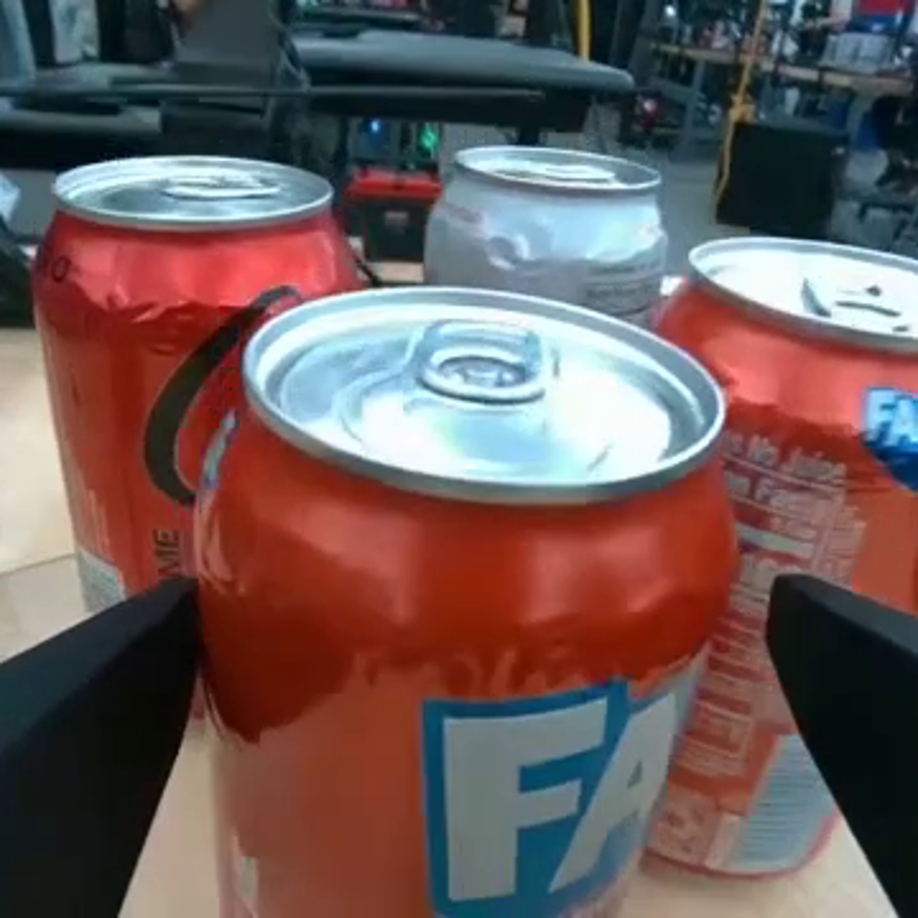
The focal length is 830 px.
**Question:** To make space for a caption beside the red Fanta can at (475,587), away from the others at (182,383), should the image be padded on the left or right edge?
**Answer:** right

**Question:** First claim: the others at (182,383) is not nearer the camera than the red Fanta can at (475,587). Second claim: the red Fanta can at (475,587) is not nearer the camera than the others at (182,383). Which is mistaken, the first claim or the second claim?
**Answer:** the second claim

**Question:** Reading the picture upward from its lower edge, which comes last, the red Fanta can at (475,587) or the others at (182,383)?
**Answer:** the others

**Question:** Suppose a hand passes sideways just in front of the lens, blocking the red Fanta can at (475,587) later than the others at (182,383). From which side, left or right, did it enter?
**Answer:** left

**Question:** Compared with the red Fanta can at (475,587), does the others at (182,383) need the focus ring turned more toward infinity?
**Answer:** yes

